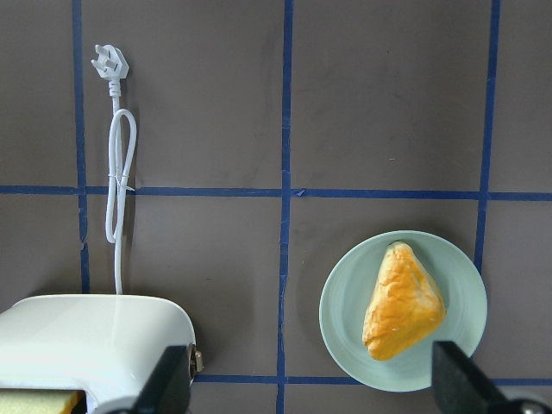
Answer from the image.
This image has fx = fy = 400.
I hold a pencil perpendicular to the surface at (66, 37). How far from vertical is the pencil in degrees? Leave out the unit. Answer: 0
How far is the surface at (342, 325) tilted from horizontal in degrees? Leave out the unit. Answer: 14
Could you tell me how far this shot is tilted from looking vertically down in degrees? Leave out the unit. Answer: 8
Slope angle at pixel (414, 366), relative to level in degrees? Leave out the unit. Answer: 20
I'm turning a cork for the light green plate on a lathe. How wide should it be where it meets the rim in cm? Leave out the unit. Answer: 18.7
